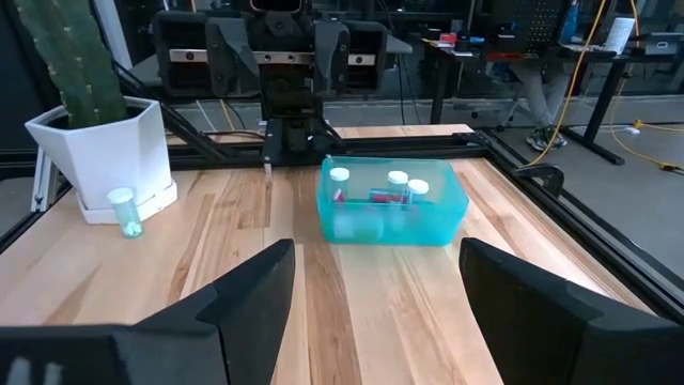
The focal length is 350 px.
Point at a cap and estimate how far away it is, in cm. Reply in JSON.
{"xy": [338, 172], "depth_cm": 47.1}
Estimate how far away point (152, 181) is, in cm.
45.7
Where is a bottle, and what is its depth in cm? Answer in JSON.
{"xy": [120, 197], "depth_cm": 40.1}
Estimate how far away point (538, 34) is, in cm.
209.2
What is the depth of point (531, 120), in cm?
330.1
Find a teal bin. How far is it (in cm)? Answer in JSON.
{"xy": [367, 218], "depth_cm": 41.4}
